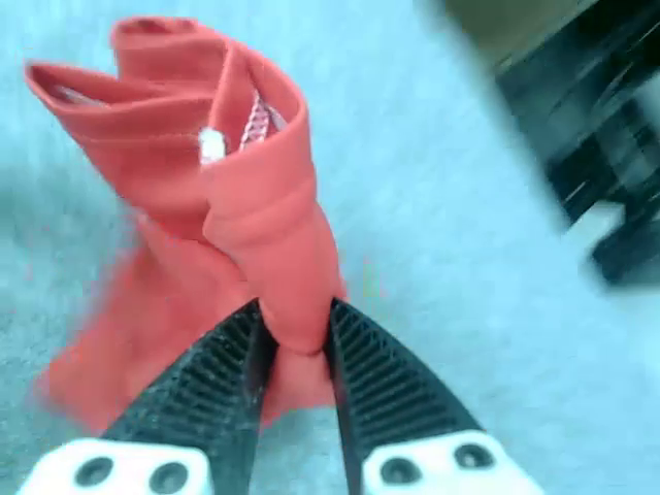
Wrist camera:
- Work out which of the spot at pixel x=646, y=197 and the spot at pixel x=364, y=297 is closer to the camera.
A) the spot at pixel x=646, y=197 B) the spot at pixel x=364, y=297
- B)
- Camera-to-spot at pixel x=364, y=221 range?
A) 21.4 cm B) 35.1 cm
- B)
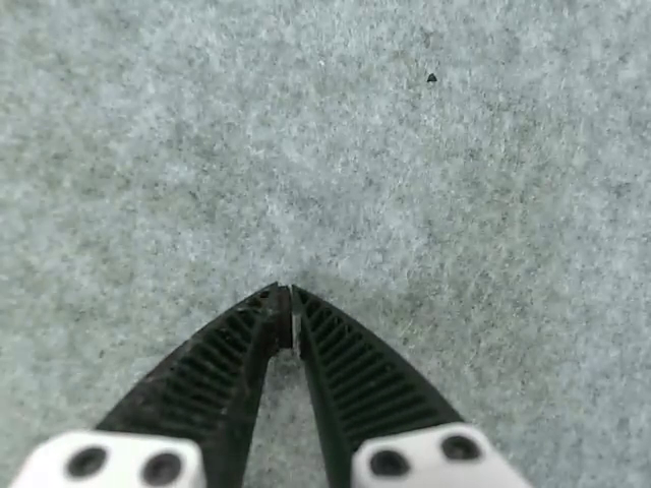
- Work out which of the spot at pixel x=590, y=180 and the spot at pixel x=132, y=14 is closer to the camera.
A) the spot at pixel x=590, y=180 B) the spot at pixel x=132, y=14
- B)
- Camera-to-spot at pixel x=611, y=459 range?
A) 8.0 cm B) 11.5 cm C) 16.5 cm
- C)
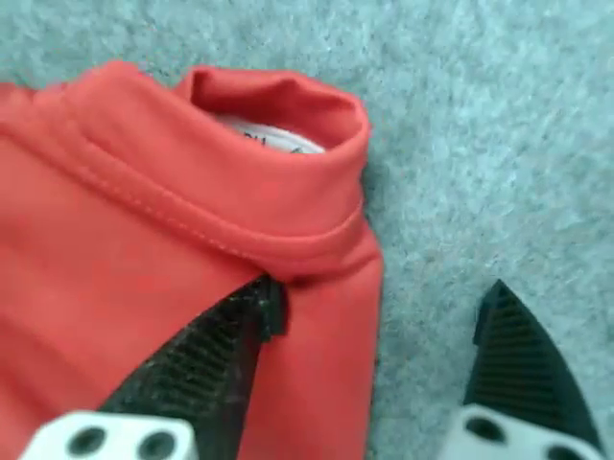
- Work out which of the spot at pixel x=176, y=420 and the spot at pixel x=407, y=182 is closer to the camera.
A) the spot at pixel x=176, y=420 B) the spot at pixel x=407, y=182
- A)
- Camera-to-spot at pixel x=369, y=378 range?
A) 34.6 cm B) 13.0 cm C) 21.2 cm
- B)
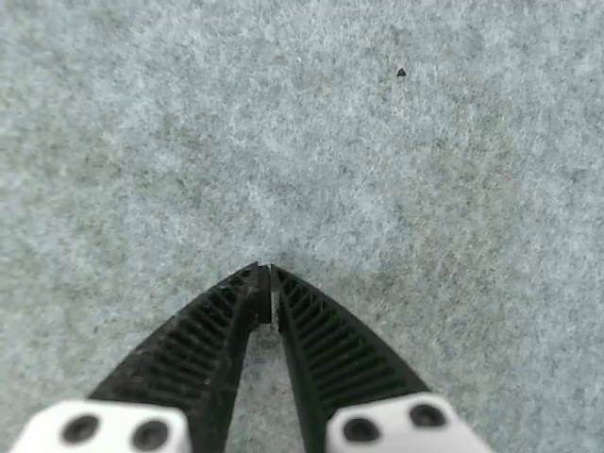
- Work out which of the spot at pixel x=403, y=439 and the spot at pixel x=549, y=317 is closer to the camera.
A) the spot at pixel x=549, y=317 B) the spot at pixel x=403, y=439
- B)
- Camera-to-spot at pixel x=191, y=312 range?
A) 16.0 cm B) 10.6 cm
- B)
